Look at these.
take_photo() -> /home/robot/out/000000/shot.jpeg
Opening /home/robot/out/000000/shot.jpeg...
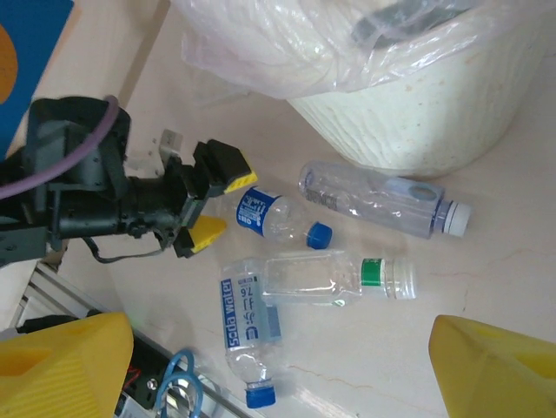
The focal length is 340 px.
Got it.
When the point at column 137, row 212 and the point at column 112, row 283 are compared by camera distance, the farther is the point at column 112, row 283.
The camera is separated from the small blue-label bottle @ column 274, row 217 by 40 cm.
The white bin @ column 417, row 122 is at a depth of 25 cm.
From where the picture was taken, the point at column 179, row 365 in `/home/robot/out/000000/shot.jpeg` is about 47 cm away.
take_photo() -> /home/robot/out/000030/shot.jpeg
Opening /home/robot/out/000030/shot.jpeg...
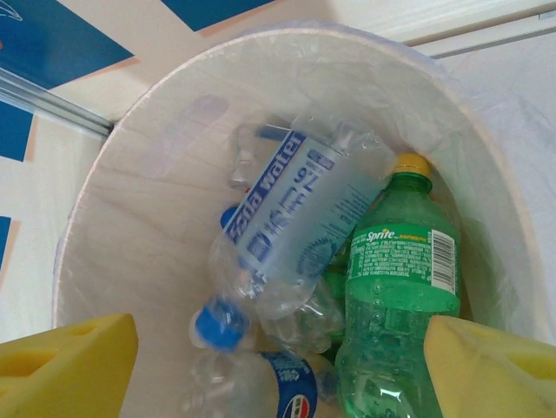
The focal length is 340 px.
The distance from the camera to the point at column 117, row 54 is 53 cm.
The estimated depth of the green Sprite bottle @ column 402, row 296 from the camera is 17 cm.
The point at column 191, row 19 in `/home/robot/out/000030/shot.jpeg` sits 45 cm from the camera.
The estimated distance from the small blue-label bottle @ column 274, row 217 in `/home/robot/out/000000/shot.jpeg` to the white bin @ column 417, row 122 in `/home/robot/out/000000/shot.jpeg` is 20 cm.
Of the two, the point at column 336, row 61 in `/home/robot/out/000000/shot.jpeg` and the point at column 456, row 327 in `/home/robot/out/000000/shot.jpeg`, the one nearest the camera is the point at column 456, row 327 in `/home/robot/out/000000/shot.jpeg`.
